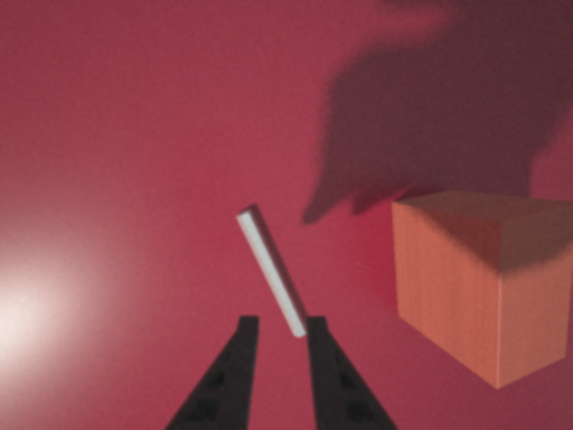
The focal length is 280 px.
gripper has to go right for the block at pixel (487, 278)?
Yes.

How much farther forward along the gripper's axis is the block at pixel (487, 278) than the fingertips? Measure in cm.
2

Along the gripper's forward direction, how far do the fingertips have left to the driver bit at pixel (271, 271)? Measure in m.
0.05

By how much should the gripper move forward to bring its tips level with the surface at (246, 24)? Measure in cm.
7

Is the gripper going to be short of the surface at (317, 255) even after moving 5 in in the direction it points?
No.

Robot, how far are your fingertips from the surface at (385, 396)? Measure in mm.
146

